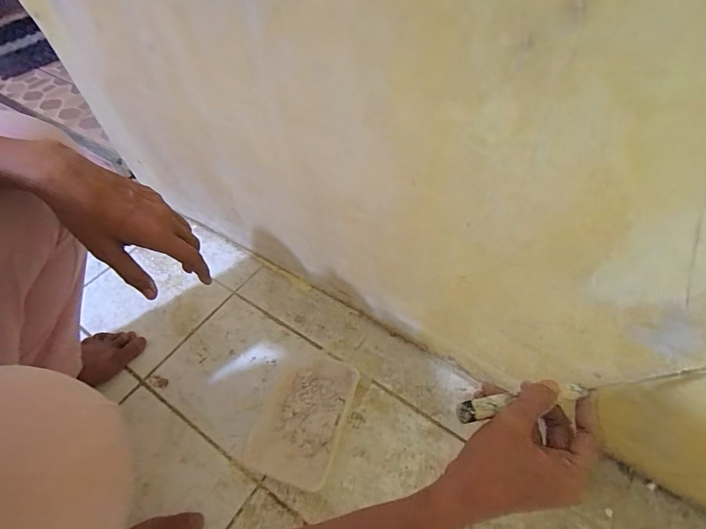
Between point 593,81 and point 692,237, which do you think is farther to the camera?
point 692,237

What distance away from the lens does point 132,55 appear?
50.6 centimetres

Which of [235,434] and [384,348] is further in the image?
[384,348]

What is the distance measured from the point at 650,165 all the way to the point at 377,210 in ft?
0.805

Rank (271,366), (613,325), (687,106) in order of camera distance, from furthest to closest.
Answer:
(271,366) > (613,325) > (687,106)

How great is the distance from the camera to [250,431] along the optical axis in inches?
21.11

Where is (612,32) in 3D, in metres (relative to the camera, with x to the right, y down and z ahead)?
(0.145, -0.130, 0.211)

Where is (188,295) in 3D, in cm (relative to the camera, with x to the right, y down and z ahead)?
(-30.2, 5.7, 69.0)

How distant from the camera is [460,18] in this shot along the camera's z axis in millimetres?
250

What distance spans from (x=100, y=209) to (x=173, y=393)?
36.0cm

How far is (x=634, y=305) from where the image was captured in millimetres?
321

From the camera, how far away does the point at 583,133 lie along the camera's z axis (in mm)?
251

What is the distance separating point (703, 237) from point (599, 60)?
0.455 feet

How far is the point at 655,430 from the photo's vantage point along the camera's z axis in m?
0.414

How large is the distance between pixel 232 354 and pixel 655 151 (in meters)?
0.579

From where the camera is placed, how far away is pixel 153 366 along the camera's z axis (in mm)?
602

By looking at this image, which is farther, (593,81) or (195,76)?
(195,76)

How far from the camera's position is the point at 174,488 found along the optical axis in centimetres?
49.6

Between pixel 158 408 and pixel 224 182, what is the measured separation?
355 millimetres

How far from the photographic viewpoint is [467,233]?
0.374 metres

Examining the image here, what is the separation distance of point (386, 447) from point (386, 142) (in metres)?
0.406

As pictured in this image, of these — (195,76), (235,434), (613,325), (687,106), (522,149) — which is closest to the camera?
(687,106)

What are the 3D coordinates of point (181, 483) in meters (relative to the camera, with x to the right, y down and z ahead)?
(-0.228, 0.290, 0.500)
